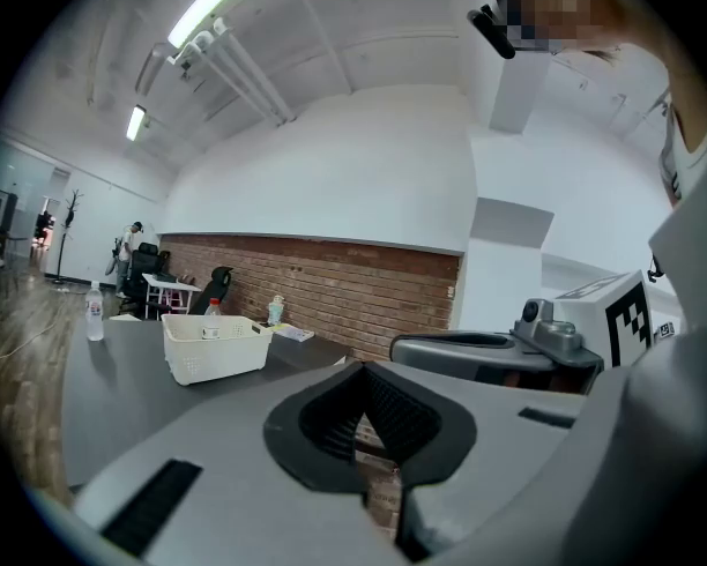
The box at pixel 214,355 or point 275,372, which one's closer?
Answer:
It looks like the box at pixel 214,355 is nearer.
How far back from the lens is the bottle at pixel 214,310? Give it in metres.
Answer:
I'd estimate 0.543 m.
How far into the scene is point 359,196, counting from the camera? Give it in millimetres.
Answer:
The camera is 1068 mm from point 359,196.
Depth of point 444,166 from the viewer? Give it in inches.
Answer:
Maybe 35.7 in.
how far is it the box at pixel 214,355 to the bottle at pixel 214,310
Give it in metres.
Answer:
That's roughly 0.187 m.
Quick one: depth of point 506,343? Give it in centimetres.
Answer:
10.7 cm from the camera.
